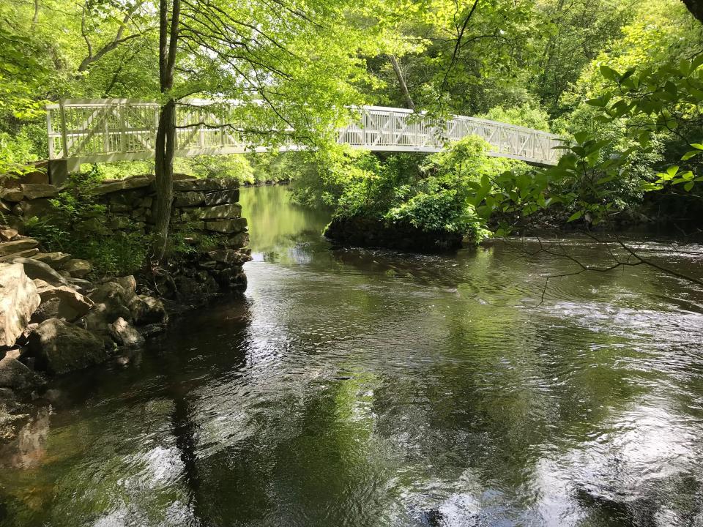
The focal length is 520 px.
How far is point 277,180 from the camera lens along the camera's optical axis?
5081cm

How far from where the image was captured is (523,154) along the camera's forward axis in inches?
870

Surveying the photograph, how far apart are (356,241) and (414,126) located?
4.90 meters

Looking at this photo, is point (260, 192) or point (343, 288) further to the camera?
point (260, 192)

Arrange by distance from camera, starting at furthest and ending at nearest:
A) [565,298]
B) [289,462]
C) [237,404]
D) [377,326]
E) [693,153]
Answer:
[565,298]
[377,326]
[237,404]
[289,462]
[693,153]

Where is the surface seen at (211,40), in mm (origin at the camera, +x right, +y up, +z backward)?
(-2733, 4369, -10188)

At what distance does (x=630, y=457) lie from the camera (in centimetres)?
462

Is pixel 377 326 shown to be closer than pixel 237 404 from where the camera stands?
No

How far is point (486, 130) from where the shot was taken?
20.5 metres

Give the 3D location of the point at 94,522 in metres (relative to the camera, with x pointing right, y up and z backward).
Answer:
(-1.88, -1.90, -3.81)

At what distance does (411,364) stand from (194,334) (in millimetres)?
3559

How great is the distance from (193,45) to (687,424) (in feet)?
34.9

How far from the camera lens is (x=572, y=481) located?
4.26 metres

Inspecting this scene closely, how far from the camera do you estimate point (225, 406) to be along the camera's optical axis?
5664mm

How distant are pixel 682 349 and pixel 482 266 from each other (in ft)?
20.9

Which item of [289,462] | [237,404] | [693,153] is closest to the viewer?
[693,153]

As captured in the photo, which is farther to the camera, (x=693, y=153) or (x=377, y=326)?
(x=377, y=326)

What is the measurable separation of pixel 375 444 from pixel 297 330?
3.66 meters

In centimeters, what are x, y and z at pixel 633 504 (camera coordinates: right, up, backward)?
(216, -185, -400)

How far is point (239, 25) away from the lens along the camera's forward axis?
409 inches

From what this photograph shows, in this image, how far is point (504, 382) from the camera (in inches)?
245

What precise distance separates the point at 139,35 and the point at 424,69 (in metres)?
14.2

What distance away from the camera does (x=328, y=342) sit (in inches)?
305
